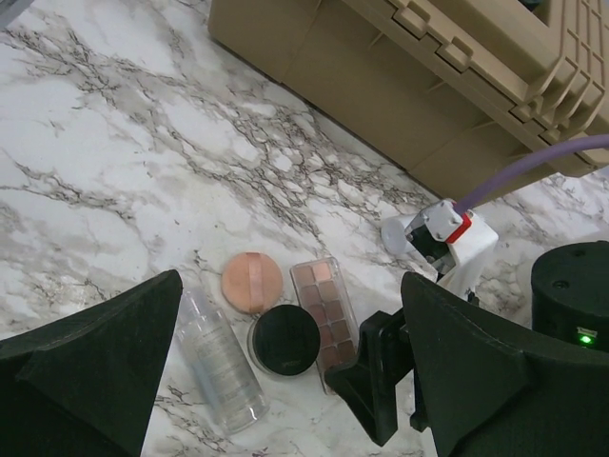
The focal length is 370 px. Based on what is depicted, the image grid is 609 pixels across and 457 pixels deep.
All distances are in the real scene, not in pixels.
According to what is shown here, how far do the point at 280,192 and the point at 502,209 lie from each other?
0.367 m

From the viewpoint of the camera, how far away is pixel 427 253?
0.236m

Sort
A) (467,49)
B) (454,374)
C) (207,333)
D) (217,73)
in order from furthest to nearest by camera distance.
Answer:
(217,73) > (467,49) > (207,333) > (454,374)

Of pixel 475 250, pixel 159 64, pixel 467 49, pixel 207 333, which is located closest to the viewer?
pixel 475 250

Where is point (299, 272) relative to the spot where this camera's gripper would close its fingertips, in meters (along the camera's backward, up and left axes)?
(-0.237, -0.022, 0.002)

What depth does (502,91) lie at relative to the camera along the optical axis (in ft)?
1.088

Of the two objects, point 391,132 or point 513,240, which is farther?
point 513,240

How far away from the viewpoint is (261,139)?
42.8cm

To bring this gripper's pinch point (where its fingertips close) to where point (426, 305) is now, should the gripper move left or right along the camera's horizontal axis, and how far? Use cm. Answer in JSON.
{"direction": "right", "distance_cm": 4.5}

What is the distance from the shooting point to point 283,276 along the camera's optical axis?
38.0 cm

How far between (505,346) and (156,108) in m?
0.399

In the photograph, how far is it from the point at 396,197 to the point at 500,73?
0.192m

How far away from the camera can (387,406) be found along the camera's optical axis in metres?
0.259

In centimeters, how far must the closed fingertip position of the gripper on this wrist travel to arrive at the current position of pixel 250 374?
18.6

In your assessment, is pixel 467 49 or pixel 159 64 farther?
pixel 159 64

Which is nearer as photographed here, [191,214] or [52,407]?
[52,407]

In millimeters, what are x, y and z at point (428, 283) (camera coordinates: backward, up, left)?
(-128, -17, -42)

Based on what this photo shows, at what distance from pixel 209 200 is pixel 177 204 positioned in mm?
32

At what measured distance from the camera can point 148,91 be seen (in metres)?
0.389

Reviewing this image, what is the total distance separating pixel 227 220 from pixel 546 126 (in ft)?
1.034

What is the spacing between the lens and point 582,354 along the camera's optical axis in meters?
0.070

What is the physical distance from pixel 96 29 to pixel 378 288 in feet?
1.352

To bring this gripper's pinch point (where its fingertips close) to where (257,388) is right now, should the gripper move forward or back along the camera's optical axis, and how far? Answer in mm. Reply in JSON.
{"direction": "forward", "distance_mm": 152}

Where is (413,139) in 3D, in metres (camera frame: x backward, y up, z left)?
(-0.447, 0.112, -0.127)

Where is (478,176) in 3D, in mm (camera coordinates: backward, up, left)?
(-450, 69, -207)

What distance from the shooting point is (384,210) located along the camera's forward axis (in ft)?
1.539

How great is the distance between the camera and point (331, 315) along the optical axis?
0.383 metres
